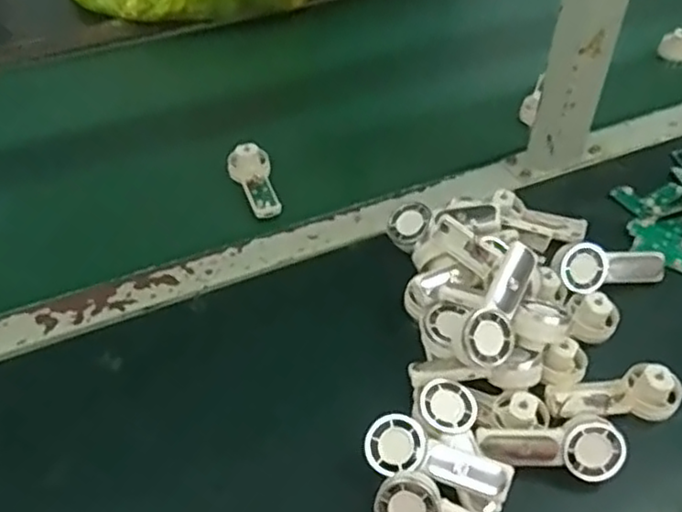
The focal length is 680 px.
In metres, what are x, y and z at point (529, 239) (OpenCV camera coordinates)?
(0.160, -0.011, 0.578)

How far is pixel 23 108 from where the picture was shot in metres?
0.822

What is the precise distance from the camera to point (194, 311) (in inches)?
21.70

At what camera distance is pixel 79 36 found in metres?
0.861

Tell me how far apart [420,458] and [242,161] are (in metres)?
0.360

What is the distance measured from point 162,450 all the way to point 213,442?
35 millimetres

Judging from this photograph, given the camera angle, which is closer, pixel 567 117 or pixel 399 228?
pixel 399 228

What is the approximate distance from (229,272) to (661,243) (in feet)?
1.237

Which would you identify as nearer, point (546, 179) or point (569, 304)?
point (569, 304)

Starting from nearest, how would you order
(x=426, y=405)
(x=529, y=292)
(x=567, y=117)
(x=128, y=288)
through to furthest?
(x=426, y=405) → (x=529, y=292) → (x=128, y=288) → (x=567, y=117)

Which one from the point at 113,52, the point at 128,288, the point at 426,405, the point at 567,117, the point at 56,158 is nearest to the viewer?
the point at 426,405

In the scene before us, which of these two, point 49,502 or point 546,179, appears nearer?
point 49,502

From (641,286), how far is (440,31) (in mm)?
511

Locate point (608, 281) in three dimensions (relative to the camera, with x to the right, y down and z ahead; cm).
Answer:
(22.1, 2.3, 55.8)

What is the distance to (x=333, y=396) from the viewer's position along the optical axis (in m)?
0.500

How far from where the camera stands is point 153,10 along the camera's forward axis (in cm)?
88.0

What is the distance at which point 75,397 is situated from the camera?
48.5 cm

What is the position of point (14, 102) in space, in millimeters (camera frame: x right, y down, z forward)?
(-377, -172, 823)

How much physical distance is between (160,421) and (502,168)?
0.405 m

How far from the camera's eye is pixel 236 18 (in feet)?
3.002

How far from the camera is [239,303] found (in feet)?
1.833

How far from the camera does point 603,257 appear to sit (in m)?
0.545

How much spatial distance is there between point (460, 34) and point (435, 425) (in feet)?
2.129
